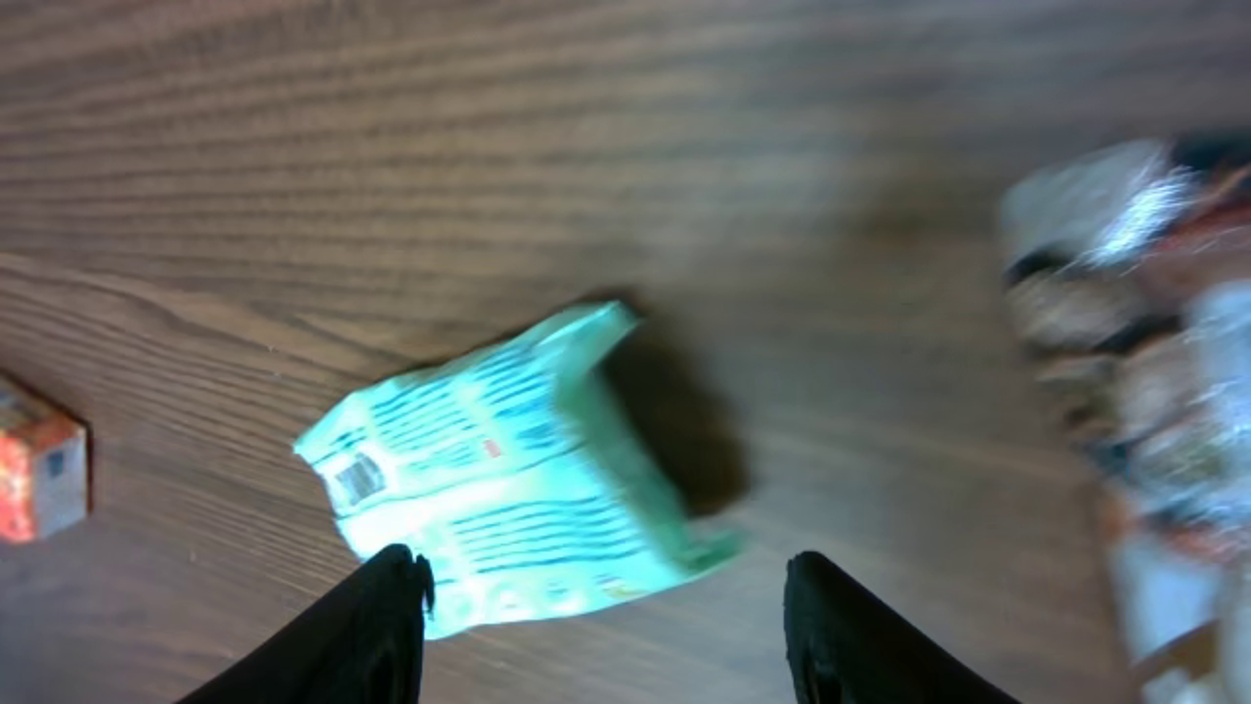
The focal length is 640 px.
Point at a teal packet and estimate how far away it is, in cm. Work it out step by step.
Position in the image: (483, 466)
Endpoints: (462, 358), (562, 615)
Apparent size = √((562 − 462)² + (615 − 358)²) = 276 px
Real size ≈ 7.0 cm
Distance = focal length × real size / apparent size = 640 × 7.0 / 276 = 16.2 cm
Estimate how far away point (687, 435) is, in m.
0.16
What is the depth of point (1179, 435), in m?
0.12
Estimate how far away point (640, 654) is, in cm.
19.3
